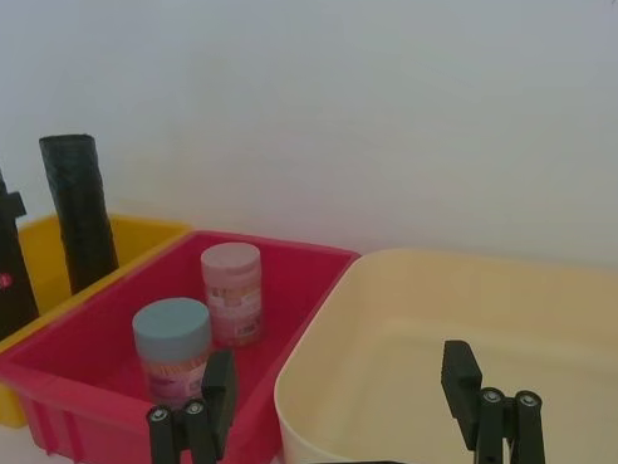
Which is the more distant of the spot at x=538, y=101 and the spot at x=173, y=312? the spot at x=538, y=101
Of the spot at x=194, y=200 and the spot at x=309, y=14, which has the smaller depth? the spot at x=309, y=14
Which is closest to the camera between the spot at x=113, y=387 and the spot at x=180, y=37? the spot at x=113, y=387
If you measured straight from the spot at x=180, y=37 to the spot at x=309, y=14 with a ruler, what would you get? 13.8 cm
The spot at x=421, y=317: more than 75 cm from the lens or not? no
